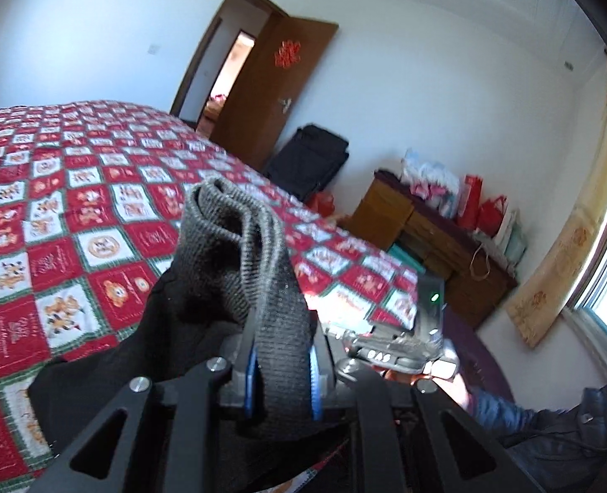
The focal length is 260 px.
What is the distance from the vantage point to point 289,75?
2.210m

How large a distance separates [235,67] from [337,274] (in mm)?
4734

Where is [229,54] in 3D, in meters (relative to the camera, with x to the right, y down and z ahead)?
(-1.210, -3.356, 3.387)

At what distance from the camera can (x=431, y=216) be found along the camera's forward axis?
1431mm

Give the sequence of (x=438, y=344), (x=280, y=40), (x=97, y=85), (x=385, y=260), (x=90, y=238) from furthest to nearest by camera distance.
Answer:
(x=280, y=40), (x=97, y=85), (x=385, y=260), (x=90, y=238), (x=438, y=344)

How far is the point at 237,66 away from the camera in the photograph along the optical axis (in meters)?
3.686

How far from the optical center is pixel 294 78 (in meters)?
2.197

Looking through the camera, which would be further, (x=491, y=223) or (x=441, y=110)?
(x=441, y=110)

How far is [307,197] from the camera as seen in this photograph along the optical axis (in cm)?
221.9

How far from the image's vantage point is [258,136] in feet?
8.348

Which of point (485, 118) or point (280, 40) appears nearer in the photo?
point (485, 118)

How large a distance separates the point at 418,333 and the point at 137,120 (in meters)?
1.231

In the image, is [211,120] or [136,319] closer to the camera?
[136,319]

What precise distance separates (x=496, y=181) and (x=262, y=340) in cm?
217.7

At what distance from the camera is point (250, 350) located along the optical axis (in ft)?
0.272

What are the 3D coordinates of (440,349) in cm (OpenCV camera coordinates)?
(14.0, 10.2, 21.7)

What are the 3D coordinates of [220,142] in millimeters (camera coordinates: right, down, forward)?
(-1002, -1286, 2848)

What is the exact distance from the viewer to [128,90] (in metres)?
1.536

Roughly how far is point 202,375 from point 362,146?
7.720ft

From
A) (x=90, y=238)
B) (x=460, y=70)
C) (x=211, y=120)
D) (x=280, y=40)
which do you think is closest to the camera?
(x=90, y=238)

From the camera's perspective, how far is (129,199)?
1.367 feet

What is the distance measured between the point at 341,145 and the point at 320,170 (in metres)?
0.325

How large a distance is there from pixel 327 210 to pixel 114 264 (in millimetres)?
1984
